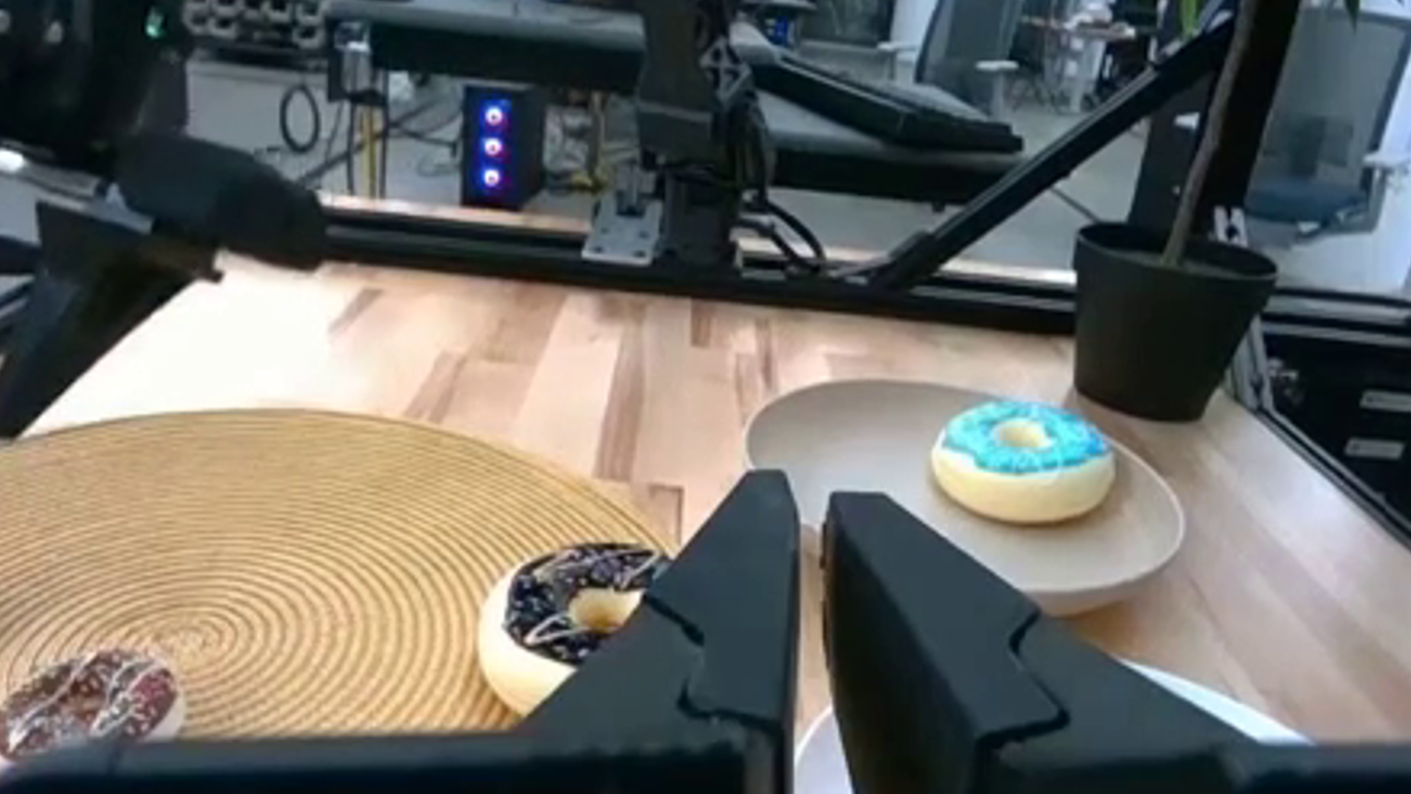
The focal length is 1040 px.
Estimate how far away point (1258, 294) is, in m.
0.679
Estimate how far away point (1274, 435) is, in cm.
70.4
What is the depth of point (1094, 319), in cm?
71.9
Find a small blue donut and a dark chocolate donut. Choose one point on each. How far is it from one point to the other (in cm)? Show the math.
Small blue donut: at (1078, 445), depth ~ 50.0 cm
Dark chocolate donut: at (593, 567), depth ~ 36.9 cm
Offset across the image ~ 21.9 cm
Depth offset = 50.0 - 36.9 = 13.1 cm
Distance = sqrt(offset across the image**2 + depth offset**2) = sqrt(21.9**2 + 13.1**2) = 25.5 cm
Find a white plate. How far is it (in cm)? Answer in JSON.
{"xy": [850, 432], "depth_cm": 58.6}
